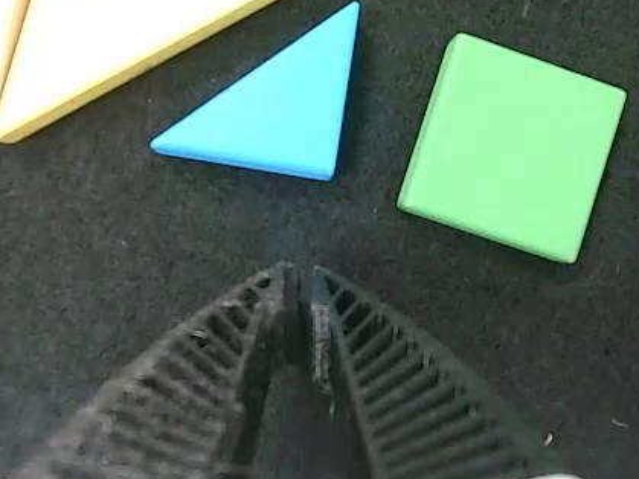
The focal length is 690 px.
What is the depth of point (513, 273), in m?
0.137
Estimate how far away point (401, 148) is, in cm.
13.6
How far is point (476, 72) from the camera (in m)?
0.131
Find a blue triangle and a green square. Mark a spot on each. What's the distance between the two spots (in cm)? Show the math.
Blue triangle: at (275, 110), depth: about 12.8 cm
Green square: at (514, 142), depth: about 13.0 cm
Gap across the image: about 4.5 cm
Depth gap = 13.0 - 12.8 = 0.2 cm
Straight-line distance = sqrt(gap across the image^2 + depth gap^2) = sqrt(4.5^2 + 0.2^2) = 4.5 cm
